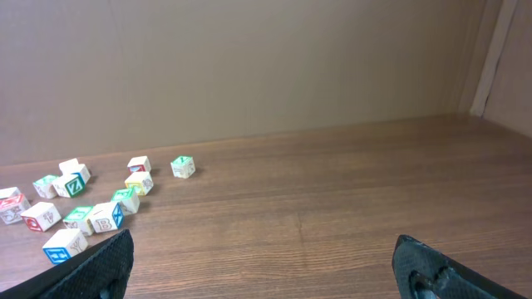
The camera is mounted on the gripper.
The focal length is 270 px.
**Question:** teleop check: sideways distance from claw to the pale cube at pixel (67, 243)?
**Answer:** 0.239 m to the left.

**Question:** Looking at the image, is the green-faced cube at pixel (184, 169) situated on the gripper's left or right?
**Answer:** Left.

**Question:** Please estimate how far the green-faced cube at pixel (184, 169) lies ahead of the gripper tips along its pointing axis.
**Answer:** Approximately 0.352 m.

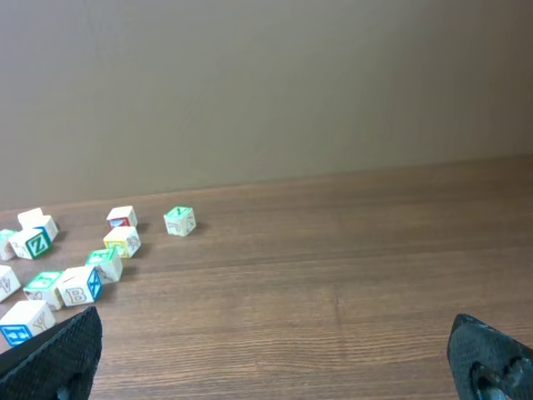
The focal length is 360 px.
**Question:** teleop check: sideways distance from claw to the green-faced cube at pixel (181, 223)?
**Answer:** 0.129 m to the left.

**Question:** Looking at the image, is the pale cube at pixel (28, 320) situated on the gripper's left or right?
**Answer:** Left.

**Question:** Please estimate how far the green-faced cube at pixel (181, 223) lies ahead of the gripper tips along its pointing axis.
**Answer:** Approximately 0.357 m.

